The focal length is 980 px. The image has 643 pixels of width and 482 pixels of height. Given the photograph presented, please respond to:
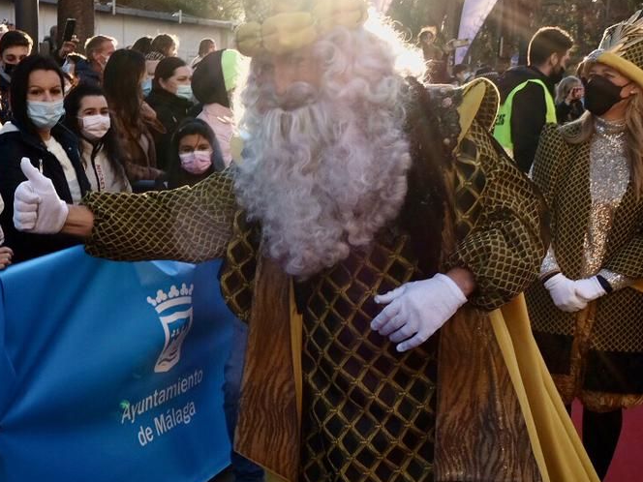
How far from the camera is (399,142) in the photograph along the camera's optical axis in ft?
8.00

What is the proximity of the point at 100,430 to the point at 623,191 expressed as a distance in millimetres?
2225

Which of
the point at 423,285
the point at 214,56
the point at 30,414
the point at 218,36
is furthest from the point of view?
the point at 218,36

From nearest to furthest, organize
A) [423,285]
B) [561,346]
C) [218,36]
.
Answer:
[423,285] < [561,346] < [218,36]

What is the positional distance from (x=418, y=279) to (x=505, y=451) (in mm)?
467

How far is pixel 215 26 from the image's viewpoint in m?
27.4

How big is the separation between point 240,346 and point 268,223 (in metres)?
1.68

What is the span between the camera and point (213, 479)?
463cm

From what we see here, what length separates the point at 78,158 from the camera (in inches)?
180

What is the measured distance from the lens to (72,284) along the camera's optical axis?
354cm

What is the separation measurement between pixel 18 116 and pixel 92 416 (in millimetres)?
1460

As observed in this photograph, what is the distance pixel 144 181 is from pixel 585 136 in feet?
6.82

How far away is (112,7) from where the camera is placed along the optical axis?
21820 millimetres

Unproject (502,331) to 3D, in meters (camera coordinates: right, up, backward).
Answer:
(0.44, -0.23, -2.55)

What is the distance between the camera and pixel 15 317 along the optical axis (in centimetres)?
320

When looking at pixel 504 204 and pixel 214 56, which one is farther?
pixel 214 56

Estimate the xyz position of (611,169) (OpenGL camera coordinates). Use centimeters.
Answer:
(110, 27, -407)

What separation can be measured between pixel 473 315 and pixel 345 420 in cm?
42

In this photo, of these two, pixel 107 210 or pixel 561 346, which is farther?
pixel 561 346

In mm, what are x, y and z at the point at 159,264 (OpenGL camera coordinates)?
(-681, -98, -4083)

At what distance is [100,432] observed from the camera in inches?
146

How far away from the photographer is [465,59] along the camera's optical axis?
312 inches

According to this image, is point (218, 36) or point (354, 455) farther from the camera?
point (218, 36)
